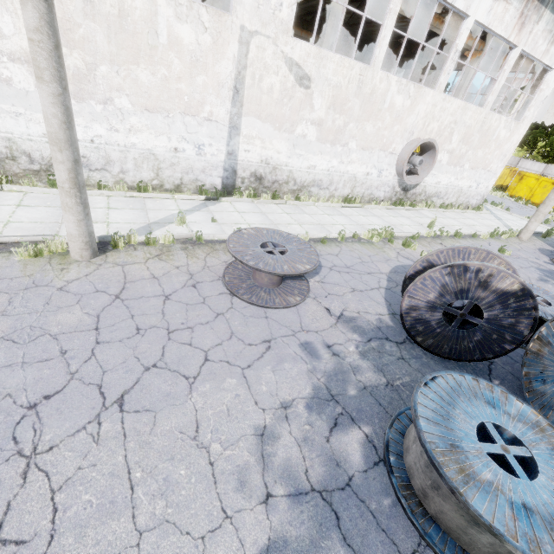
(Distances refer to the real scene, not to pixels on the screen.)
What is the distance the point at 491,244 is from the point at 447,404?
12623mm

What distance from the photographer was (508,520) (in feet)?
8.28

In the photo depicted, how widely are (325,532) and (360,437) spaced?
123cm

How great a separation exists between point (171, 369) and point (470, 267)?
507 centimetres

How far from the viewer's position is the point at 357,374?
15.6 ft

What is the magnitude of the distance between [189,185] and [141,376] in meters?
8.14

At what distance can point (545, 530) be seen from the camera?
2521 millimetres

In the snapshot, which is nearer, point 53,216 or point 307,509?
point 307,509

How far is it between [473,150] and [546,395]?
16.1 meters

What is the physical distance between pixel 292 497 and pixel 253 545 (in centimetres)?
58

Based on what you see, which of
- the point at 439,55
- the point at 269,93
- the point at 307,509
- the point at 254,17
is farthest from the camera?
the point at 439,55

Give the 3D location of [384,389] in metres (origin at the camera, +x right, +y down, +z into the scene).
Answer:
(1.79, 1.87, 4.59)

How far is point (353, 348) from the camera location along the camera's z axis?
5270mm

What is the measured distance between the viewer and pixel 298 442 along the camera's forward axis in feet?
11.8

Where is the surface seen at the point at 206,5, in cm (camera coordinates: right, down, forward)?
(-202, -775, 791)

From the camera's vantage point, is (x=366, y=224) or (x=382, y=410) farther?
(x=366, y=224)

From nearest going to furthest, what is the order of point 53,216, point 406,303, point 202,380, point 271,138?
point 202,380, point 406,303, point 53,216, point 271,138

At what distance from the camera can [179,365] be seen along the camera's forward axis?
4.18m

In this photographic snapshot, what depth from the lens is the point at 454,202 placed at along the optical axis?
1814 centimetres

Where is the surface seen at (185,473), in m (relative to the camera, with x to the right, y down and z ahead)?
(-1.01, 2.17, 3.07)

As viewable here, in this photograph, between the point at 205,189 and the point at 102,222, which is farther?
the point at 205,189

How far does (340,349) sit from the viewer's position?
5180mm

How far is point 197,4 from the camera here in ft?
25.3
